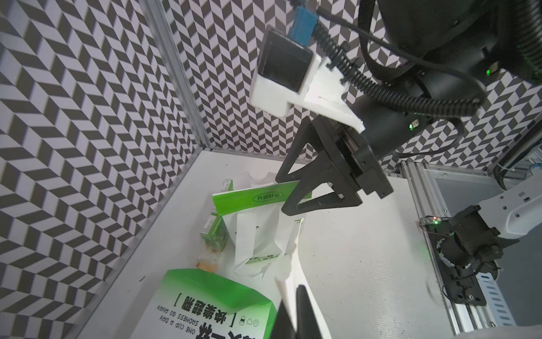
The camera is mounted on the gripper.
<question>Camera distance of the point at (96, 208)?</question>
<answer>14.3 in</answer>
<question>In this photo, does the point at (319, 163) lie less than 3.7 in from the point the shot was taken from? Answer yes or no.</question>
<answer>no</answer>
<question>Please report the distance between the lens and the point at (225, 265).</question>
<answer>16.4 in</answer>
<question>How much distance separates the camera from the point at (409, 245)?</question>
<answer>18.3 in</answer>
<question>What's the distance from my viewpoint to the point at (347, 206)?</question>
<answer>7.6 in</answer>
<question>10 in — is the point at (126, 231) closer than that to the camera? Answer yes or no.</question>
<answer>no</answer>
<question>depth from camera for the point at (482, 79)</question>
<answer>5.3 in</answer>
